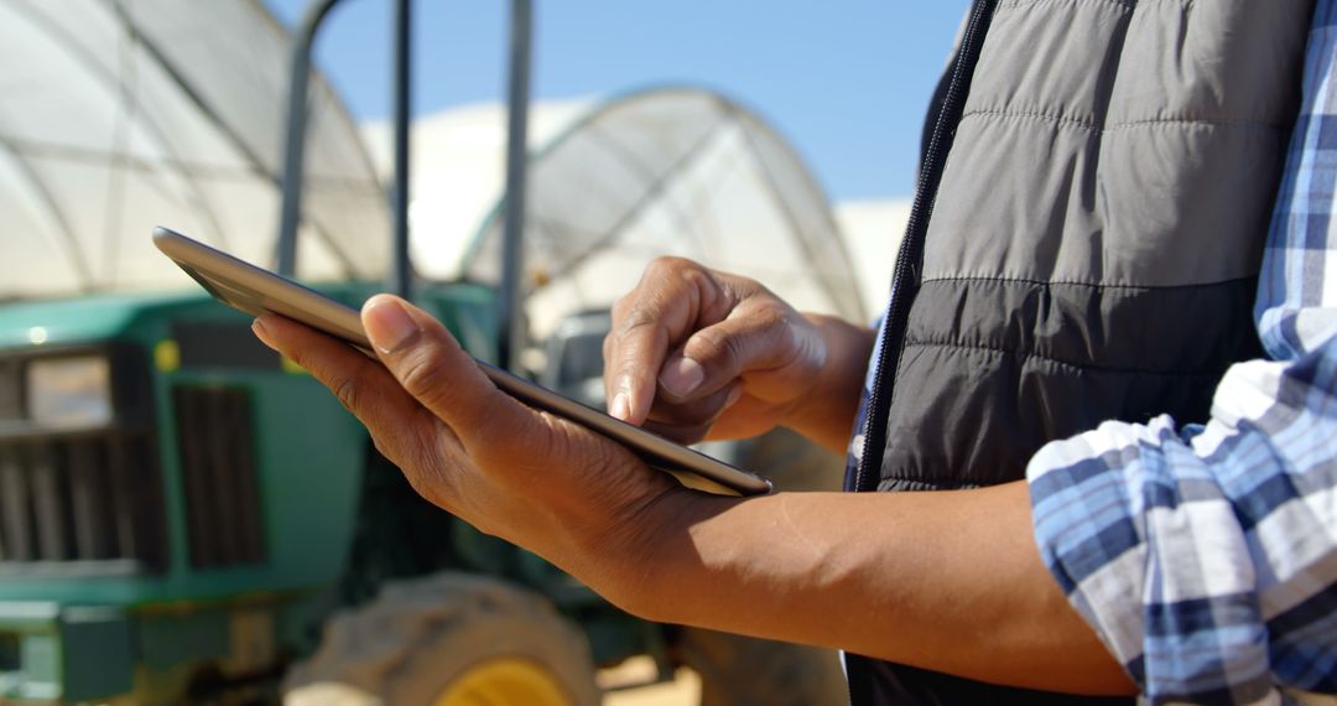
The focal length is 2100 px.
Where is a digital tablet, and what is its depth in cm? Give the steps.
Position in the image: (347, 323)
Opposite edges: (154, 244), (769, 489)
Apparent span = sqrt((769 - 154)^2 + (489 - 244)^2) = 662 px
Physical span ≈ 23.0 cm
Distance = focal length * physical span / apparent span = 2100 * 23.0 / 662 = 73.0 cm
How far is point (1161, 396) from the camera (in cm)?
74.1
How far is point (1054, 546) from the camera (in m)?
0.680
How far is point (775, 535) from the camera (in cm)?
72.5
